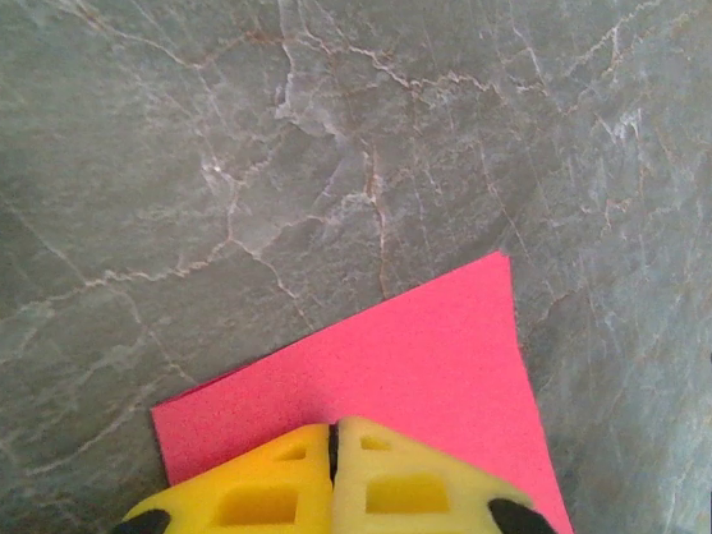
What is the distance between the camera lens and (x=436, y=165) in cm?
11.3

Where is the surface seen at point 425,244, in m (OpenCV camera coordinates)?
(0.015, -0.005, 0.112)

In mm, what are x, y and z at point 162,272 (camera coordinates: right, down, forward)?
(-29, 1, 73)

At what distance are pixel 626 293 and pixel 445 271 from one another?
0.351ft

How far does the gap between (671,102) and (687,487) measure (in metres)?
0.183

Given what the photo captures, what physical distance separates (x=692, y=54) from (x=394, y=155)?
195mm

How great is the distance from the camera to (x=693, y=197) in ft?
0.767

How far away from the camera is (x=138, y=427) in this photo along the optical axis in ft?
0.237

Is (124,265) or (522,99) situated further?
(522,99)

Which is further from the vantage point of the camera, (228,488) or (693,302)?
(693,302)

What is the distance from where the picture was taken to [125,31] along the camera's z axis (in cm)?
6.8

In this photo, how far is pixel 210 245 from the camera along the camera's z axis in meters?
0.078

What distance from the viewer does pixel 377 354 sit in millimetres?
103

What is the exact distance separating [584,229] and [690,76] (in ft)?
0.388

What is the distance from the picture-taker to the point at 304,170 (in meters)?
0.089

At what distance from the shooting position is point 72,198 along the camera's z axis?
0.212 ft

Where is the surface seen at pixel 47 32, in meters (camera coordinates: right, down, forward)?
(-0.039, -0.030, 0.061)

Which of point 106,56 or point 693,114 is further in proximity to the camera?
point 693,114

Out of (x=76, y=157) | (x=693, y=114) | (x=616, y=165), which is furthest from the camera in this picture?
(x=693, y=114)

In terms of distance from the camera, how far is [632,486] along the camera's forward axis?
7.98 inches

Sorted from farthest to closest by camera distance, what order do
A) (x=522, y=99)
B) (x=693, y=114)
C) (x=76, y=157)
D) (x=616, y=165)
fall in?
(x=693, y=114) > (x=616, y=165) > (x=522, y=99) > (x=76, y=157)

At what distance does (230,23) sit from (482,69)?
0.222ft

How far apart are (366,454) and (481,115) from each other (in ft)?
0.279
